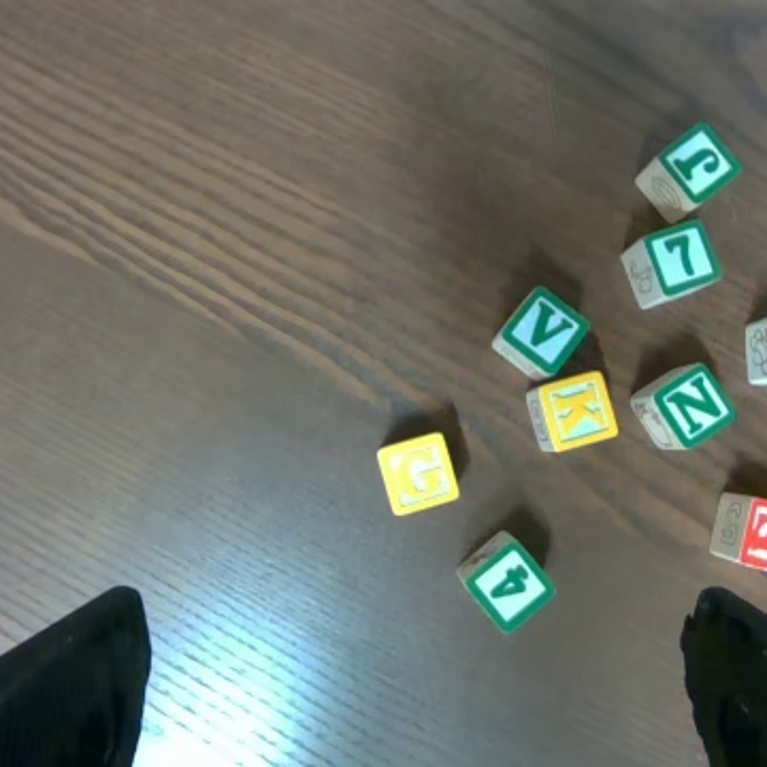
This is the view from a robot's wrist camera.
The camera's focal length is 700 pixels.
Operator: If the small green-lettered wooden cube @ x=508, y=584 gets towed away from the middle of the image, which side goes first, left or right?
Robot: right
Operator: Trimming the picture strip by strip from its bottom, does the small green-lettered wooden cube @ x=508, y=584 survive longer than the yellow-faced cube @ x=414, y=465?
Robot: no
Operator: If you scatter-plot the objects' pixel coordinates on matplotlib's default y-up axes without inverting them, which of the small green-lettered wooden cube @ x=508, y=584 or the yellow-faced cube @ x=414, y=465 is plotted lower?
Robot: the yellow-faced cube
